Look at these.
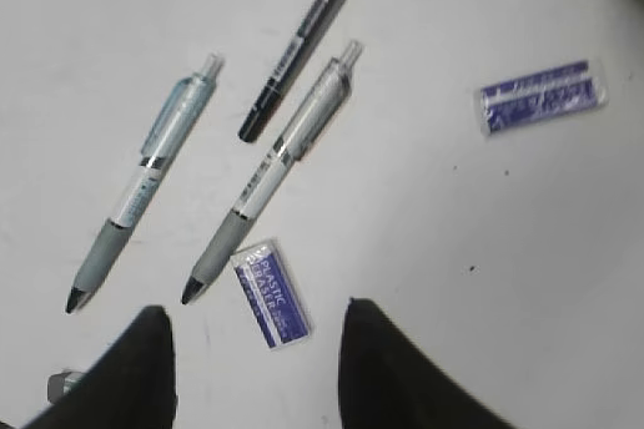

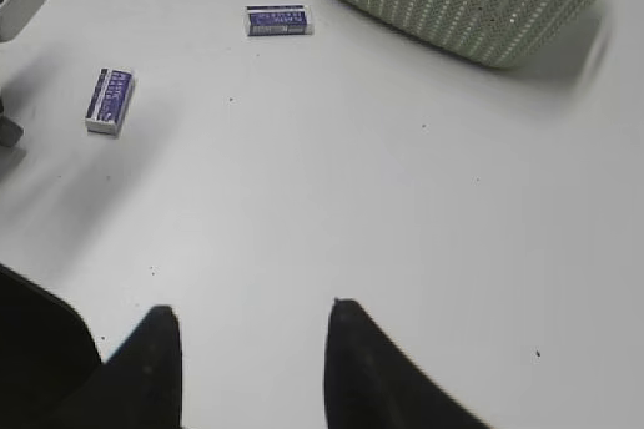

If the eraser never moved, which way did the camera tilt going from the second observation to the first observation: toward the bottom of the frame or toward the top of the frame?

toward the top of the frame

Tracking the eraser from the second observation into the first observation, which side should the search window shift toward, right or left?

right

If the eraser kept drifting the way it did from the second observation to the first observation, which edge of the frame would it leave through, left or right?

right

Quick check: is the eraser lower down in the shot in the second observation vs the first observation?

no

